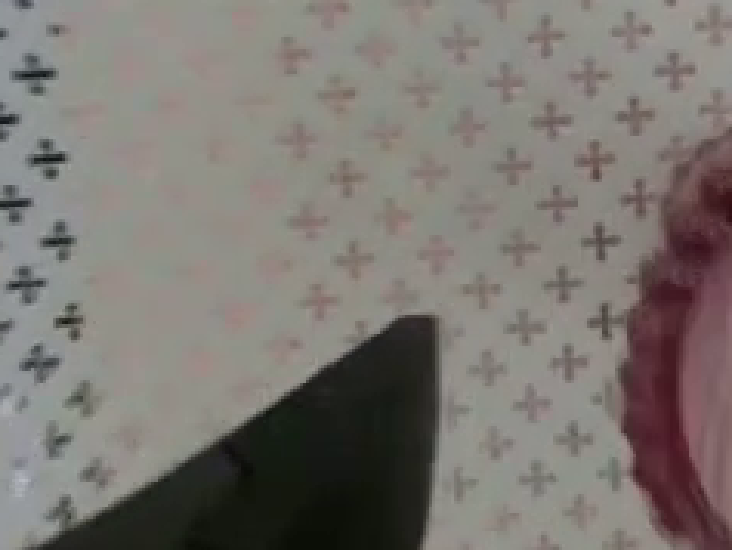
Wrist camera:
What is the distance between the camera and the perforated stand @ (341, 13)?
Around 7.3 inches.
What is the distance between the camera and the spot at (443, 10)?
Around 7.2 inches.
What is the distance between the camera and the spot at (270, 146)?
Around 7.7 inches.
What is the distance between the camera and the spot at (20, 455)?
Around 8.6 inches.
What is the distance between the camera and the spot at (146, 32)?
Around 7.6 inches.
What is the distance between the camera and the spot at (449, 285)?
Around 7.7 inches.
